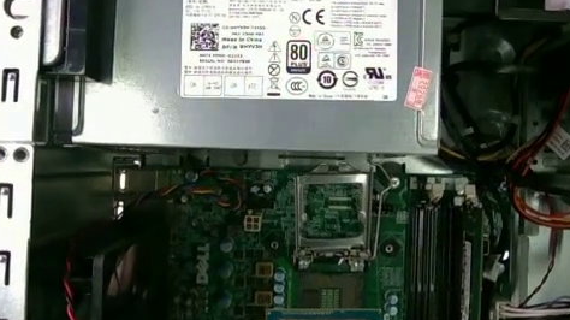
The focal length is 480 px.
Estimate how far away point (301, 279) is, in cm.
30.8
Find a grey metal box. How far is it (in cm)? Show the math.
Position in the image: (141, 108)
Edge pixels: (115, 34), (440, 44)
Apparent span = √((440 − 115)² + (44 − 34)²) = 325 px
Actual span ≈ 11.7 cm
Depth = focal length × actual span / apparent span = 480 × 11.7 / 325 = 17.3 cm
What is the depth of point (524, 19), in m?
0.174
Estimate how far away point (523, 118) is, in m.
0.310
